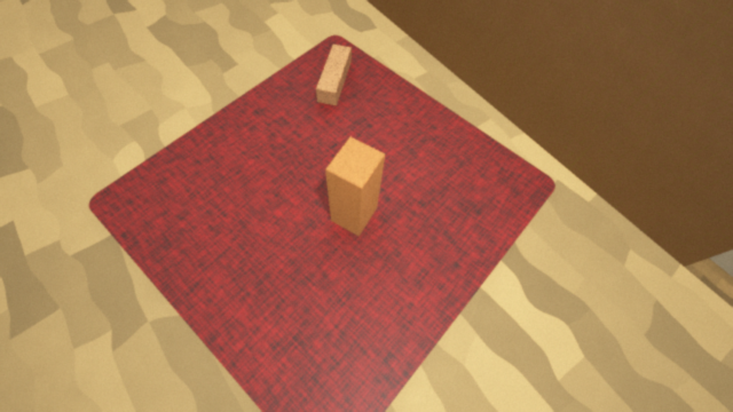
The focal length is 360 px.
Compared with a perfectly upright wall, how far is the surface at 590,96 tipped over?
about 0°
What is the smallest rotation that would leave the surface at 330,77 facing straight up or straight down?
about 0°
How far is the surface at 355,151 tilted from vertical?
about 90°
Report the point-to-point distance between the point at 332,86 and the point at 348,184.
about 16.4 cm
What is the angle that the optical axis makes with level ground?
about 63°
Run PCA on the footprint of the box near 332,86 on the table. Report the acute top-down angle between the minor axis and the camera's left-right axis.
about 8°
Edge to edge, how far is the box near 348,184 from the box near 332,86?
about 10.7 cm
